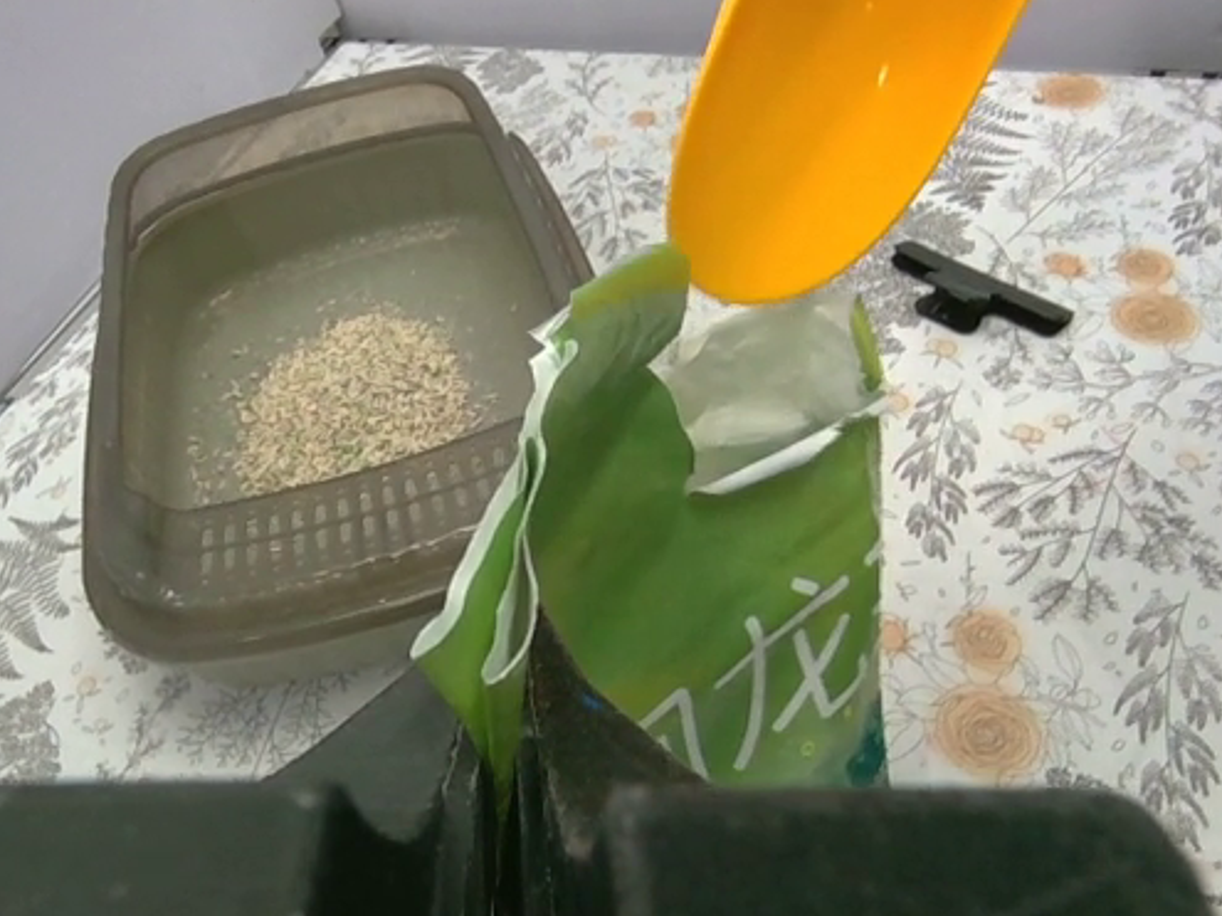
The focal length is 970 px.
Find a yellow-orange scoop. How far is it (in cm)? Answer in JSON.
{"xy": [870, 11], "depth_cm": 19.5}
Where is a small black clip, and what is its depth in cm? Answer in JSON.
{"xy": [964, 295], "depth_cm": 50.8}
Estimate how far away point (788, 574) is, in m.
0.216
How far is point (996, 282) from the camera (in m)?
0.517
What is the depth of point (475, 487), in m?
0.406
